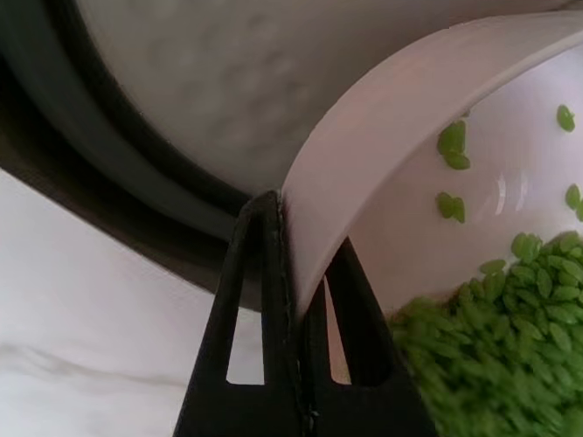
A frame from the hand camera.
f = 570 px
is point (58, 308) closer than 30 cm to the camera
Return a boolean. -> False
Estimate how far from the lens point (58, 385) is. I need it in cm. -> 39.2
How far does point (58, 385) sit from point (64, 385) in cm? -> 0.4
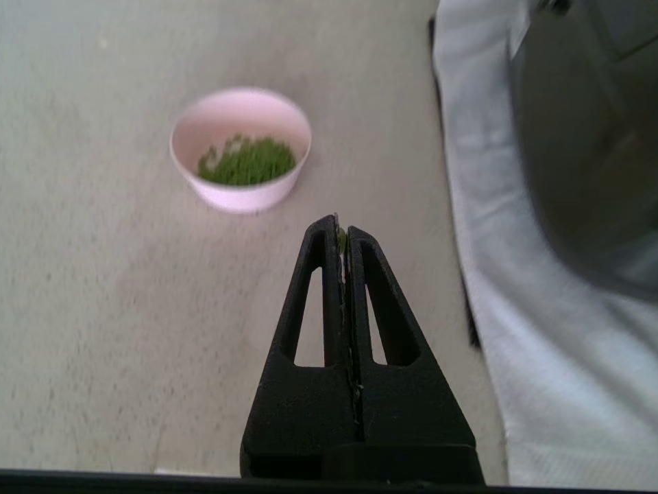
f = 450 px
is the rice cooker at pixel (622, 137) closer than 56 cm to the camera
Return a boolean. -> True
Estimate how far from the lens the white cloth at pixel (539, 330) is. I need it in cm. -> 34.0
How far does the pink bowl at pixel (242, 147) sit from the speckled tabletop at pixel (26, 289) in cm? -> 22.1
